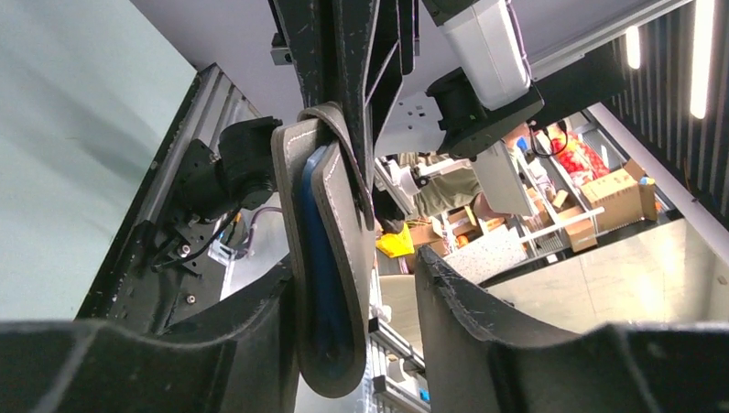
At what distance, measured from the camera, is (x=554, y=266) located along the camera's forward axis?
4105 millimetres

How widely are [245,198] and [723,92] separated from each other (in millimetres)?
3794

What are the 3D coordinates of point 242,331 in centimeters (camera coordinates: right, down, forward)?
(-2.2, 2.2, 7.0)

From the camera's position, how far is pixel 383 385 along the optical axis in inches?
29.08

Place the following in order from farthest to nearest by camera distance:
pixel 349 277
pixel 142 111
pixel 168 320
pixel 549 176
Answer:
pixel 549 176
pixel 142 111
pixel 168 320
pixel 349 277

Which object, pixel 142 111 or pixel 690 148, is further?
pixel 690 148

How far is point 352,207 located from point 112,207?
370 mm

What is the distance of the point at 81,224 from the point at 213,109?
32.3 cm

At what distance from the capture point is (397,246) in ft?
11.724

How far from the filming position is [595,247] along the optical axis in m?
4.049

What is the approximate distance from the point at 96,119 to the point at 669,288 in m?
4.742

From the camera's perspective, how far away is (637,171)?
390.8cm

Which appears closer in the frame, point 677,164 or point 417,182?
point 417,182

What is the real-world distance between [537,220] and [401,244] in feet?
5.311

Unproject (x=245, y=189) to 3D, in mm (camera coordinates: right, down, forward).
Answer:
(-131, -19, 436)

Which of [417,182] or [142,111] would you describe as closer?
[142,111]

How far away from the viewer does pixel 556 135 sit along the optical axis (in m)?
4.572

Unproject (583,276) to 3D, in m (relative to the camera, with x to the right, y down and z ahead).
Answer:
(2.244, 0.712, 3.995)

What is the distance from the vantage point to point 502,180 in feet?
3.406

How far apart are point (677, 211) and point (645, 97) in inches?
46.65

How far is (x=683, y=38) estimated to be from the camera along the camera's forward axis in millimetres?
3013

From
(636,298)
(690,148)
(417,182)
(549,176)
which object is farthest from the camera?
(549,176)

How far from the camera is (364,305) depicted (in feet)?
0.372
